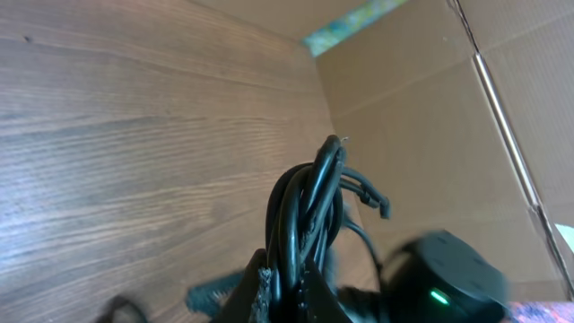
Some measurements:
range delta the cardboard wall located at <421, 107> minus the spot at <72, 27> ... 15.0 in
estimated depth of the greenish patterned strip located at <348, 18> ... 35.1 in
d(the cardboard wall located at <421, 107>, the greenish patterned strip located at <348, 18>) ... 14.1 in
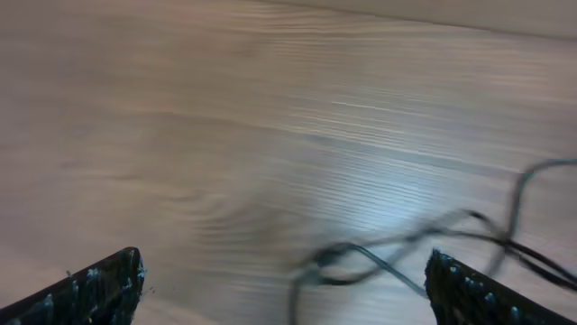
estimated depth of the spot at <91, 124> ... 14.7 in
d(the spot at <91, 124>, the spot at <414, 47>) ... 16.2 in
